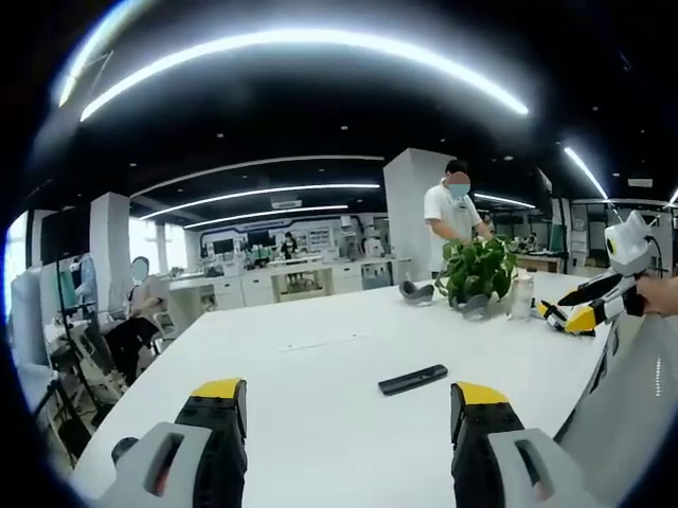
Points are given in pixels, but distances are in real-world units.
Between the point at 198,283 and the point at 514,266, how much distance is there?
3.258 metres

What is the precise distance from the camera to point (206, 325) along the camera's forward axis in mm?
846

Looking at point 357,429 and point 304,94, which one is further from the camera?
point 304,94

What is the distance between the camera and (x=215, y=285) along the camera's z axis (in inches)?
97.25

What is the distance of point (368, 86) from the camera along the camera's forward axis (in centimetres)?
165.6

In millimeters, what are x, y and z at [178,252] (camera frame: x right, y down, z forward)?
(-4221, -525, 4259)

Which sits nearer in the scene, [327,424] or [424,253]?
[327,424]

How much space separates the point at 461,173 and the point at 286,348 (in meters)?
1.572

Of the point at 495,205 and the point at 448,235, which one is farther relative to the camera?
the point at 495,205

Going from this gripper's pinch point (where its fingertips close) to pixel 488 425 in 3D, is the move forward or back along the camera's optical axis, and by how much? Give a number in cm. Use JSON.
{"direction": "back", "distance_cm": 6.3}

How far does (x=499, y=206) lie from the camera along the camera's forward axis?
437.1 centimetres

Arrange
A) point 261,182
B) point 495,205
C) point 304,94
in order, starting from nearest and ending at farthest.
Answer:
point 304,94, point 261,182, point 495,205

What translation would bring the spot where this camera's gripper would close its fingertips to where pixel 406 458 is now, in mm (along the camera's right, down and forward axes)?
(78, 203, 98)

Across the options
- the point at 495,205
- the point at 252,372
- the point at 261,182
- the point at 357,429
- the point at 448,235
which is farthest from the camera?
the point at 495,205

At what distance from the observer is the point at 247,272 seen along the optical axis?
2626 mm

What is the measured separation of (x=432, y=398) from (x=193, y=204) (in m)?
5.199

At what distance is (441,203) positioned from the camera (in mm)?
1516

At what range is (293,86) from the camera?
156.3 cm

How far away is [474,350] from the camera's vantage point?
0.483 meters

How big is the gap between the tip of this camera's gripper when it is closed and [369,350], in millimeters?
478

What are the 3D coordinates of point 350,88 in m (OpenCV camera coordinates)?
(-0.013, -1.871, 1.683)

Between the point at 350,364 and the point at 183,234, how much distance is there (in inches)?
233.26

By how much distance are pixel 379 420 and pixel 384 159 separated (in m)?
3.793

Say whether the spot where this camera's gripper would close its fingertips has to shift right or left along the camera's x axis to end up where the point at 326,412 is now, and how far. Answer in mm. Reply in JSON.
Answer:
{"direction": "left", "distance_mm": 41}

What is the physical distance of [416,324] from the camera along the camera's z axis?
28.30 inches

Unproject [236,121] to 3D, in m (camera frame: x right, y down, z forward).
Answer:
(-1.327, -1.770, 1.891)

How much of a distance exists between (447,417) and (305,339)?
0.501m
